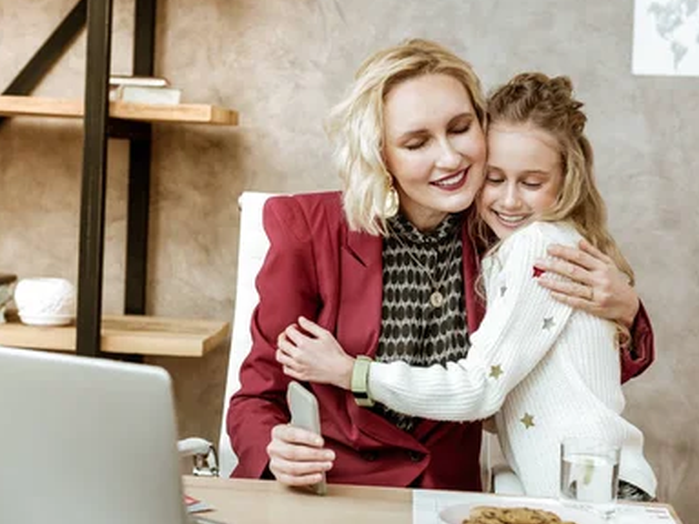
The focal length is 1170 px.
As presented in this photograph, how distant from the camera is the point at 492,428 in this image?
199cm

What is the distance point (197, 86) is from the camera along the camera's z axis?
2723 millimetres

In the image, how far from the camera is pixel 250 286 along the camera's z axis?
2047 mm

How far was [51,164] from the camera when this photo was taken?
9.11 feet

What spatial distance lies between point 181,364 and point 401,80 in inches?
46.4

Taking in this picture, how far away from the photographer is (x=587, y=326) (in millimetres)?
1750

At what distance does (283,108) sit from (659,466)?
1.21m

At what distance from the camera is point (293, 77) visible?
2709 millimetres

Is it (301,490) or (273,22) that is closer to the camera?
(301,490)

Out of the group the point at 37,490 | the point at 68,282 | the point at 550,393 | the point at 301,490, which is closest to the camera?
the point at 37,490

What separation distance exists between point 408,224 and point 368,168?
13 cm

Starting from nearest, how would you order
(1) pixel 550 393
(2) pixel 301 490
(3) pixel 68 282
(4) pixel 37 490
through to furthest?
(4) pixel 37 490, (2) pixel 301 490, (1) pixel 550 393, (3) pixel 68 282

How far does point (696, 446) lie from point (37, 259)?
1.61 meters

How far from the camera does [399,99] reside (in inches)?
72.8

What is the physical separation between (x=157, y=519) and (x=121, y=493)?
4 centimetres

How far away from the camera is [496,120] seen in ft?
6.12

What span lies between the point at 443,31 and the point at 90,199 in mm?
900

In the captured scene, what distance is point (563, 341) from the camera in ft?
5.73

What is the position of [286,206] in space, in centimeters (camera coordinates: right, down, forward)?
(-10, -9, 191)

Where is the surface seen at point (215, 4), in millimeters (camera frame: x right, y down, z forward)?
(-310, -598, 2708)

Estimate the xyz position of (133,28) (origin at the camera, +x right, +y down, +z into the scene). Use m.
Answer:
(-0.50, -0.55, 2.73)

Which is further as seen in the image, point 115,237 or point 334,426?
point 115,237
